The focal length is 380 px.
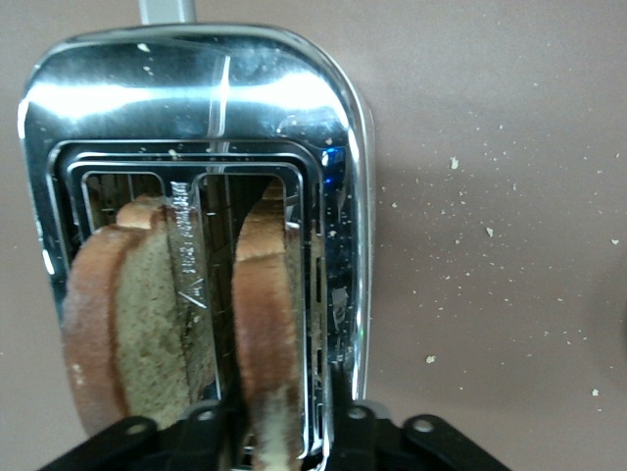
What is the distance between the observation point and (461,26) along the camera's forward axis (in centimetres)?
27.9

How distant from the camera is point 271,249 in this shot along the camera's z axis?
137 millimetres

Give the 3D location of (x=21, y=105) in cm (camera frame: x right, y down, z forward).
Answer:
(-12.3, -5.6, 15.6)

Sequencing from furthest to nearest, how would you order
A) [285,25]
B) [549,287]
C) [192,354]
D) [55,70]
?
[549,287] > [285,25] > [192,354] > [55,70]

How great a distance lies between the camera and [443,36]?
0.927ft

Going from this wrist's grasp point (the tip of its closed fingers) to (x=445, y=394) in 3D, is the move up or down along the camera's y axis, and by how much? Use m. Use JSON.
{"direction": "down", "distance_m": 0.091}

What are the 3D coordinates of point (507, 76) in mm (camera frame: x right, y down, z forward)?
(144, -123, 284)

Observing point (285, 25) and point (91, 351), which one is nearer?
point (91, 351)

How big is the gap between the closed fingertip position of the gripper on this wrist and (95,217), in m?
0.114

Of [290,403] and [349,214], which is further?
[349,214]

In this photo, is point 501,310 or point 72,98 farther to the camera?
point 501,310

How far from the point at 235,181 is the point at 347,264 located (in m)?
0.073

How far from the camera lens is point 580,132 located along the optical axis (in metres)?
0.288

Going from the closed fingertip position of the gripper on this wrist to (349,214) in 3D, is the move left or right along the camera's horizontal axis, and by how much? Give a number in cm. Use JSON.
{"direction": "right", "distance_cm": 2.3}

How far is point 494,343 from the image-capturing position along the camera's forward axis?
13.79 inches

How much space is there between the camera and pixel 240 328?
12.0 centimetres

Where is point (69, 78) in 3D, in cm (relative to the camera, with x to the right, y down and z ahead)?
(-9.7, -6.3, 14.7)

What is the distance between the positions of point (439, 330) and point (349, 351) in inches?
8.46

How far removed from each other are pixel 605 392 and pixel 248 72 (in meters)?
0.412

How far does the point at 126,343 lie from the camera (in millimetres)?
134

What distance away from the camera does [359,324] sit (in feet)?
0.542

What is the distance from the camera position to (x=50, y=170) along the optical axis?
0.161m

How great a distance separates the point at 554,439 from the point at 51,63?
48.4 centimetres

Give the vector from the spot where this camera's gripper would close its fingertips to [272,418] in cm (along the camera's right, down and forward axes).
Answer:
(-0.4, -0.3, -3.8)

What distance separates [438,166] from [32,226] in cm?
40.5

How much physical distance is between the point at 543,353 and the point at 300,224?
1.018 ft

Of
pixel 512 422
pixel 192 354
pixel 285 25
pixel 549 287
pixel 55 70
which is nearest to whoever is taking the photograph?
pixel 55 70
